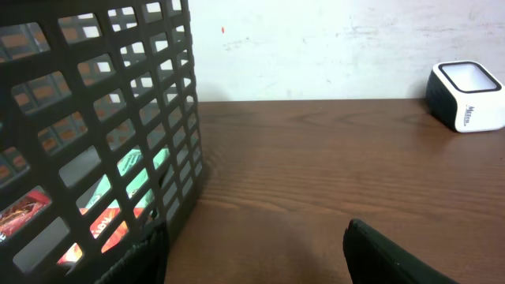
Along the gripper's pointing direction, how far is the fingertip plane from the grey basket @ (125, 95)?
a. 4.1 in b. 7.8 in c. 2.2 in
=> a
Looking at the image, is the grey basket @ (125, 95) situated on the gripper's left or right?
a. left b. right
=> a
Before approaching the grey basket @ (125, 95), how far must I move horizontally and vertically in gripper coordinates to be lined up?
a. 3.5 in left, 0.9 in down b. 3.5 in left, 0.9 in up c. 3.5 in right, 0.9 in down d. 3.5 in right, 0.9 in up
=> b
